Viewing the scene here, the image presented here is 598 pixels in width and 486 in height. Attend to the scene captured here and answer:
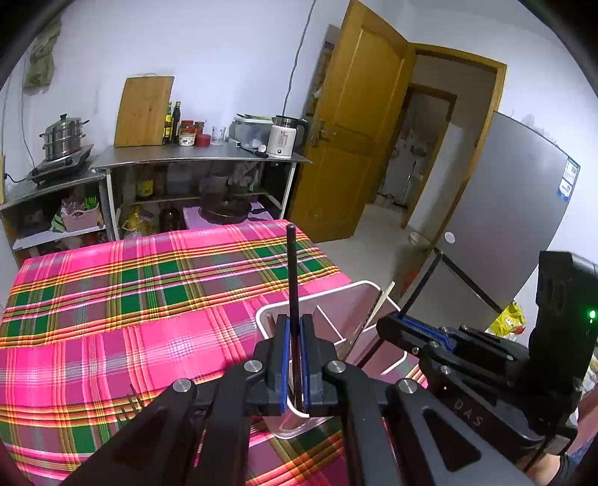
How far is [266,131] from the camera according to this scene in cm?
121.6

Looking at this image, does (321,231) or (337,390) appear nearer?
(337,390)

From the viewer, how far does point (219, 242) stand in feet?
1.616

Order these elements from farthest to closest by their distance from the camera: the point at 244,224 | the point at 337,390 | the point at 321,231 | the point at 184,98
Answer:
the point at 321,231 > the point at 184,98 > the point at 244,224 > the point at 337,390

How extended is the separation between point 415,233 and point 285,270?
2720 mm

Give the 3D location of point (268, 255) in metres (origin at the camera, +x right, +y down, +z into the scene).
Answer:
(-0.060, -0.012, 0.494)

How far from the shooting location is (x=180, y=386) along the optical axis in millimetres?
63

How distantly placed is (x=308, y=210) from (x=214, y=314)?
1.425 metres

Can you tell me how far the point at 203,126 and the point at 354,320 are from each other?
146.6 cm

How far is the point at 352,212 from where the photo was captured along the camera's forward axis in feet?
6.549

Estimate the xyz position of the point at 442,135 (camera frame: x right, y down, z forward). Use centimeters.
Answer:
(180.0, -155.0, 209.5)

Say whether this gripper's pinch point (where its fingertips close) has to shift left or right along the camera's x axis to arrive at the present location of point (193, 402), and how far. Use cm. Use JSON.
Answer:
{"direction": "left", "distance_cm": 3.3}

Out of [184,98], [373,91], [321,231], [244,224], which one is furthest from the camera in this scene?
[321,231]

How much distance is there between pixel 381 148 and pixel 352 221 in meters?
0.725

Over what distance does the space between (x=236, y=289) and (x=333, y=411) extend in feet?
1.117

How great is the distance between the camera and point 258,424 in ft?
0.723

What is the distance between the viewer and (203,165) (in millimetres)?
1287

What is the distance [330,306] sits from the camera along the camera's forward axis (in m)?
0.249

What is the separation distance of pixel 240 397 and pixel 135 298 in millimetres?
346

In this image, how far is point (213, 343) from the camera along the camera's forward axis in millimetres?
295

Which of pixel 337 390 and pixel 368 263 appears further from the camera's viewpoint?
pixel 368 263

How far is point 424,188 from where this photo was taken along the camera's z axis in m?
2.534

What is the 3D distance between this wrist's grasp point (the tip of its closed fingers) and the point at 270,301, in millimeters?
262

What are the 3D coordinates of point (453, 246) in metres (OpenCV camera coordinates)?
(0.747, -0.071, 0.904)

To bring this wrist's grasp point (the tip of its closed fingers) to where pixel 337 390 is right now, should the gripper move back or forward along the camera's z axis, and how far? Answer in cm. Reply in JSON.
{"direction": "back", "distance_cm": 5.8}

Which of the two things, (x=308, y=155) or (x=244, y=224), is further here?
(x=308, y=155)

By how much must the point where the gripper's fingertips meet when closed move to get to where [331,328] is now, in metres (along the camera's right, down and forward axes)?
(0.035, 0.032, 0.090)
